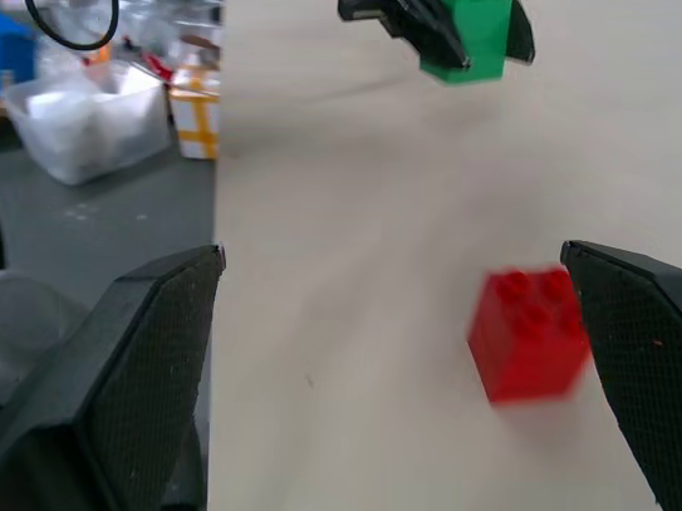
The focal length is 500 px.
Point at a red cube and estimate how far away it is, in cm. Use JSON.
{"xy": [529, 347], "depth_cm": 15.9}
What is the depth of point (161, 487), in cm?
6.9
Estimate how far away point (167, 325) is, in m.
0.073
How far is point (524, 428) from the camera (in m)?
0.173
